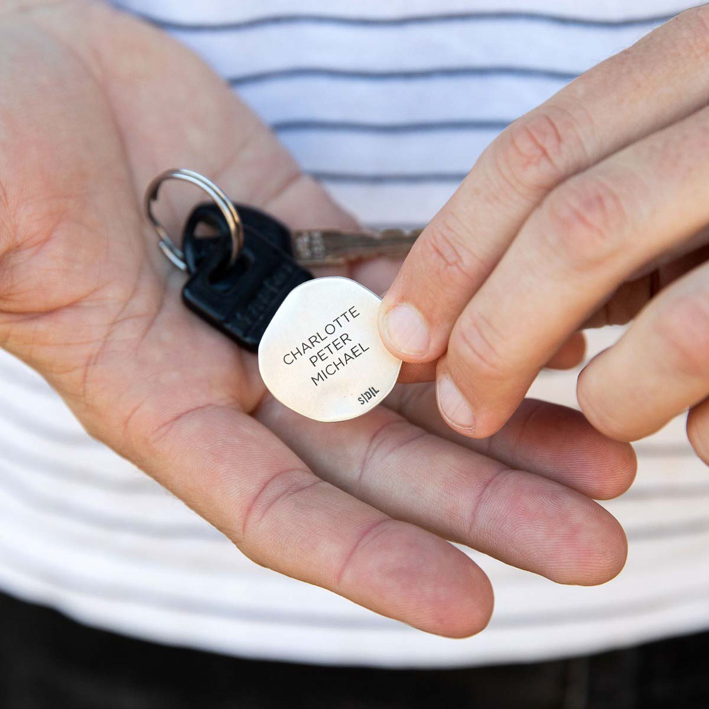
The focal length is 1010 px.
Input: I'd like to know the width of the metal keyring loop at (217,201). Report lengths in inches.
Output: 0.8 inches wide.
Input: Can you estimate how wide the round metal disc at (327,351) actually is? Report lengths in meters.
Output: roughly 0.024 meters
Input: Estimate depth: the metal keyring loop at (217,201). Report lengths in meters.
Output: I'd estimate 0.186 meters.
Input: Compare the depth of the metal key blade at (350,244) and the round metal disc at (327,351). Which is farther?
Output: The metal key blade is further away.
